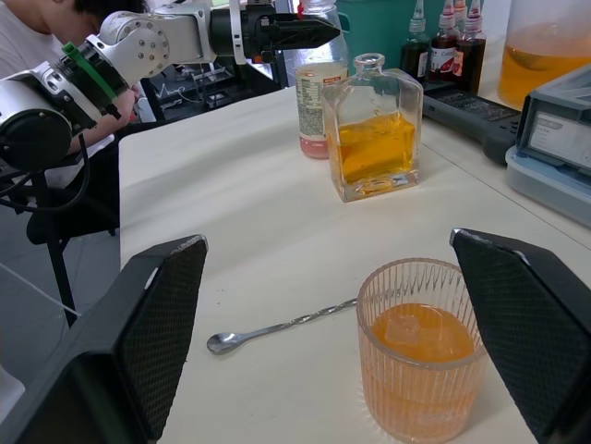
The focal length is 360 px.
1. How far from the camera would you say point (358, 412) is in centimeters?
23.8 cm.
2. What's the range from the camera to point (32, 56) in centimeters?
78.0 cm.
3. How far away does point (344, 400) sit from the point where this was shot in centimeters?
24.4 cm.
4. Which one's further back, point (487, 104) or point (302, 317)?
Point (487, 104).
